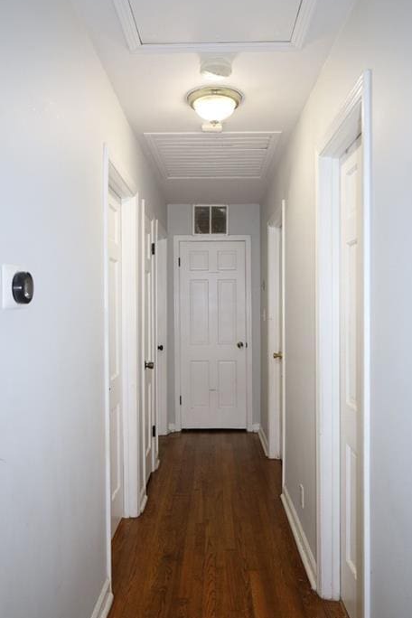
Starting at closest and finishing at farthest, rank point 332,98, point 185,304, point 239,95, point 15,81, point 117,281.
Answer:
point 15,81, point 332,98, point 239,95, point 117,281, point 185,304

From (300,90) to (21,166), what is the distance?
1610mm

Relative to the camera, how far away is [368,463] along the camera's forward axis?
141cm

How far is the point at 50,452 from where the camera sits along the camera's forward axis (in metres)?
1.36

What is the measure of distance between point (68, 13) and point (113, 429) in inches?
79.5

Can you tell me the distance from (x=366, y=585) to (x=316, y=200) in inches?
61.1

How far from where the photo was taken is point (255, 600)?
6.91 feet

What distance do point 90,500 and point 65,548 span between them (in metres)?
0.31

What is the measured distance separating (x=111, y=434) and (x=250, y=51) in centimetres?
204

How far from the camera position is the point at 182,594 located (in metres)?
2.14

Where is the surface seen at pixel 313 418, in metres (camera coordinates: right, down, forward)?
(0.53, 0.54, 2.24)

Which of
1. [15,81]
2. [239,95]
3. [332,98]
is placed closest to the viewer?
[15,81]

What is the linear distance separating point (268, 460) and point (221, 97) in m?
2.98

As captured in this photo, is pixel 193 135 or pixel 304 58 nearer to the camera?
pixel 304 58

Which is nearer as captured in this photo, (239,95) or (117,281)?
(239,95)

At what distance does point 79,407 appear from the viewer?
1672 millimetres

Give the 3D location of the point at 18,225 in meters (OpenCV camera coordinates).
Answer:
(-0.47, -0.21, 1.14)

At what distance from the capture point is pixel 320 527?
2.09m

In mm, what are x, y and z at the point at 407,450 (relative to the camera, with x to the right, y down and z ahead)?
(496, 349, 1132)

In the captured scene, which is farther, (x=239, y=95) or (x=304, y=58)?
(x=239, y=95)

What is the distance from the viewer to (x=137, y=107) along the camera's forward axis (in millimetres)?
2437

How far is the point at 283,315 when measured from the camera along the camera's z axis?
321 centimetres

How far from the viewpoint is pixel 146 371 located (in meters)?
3.35
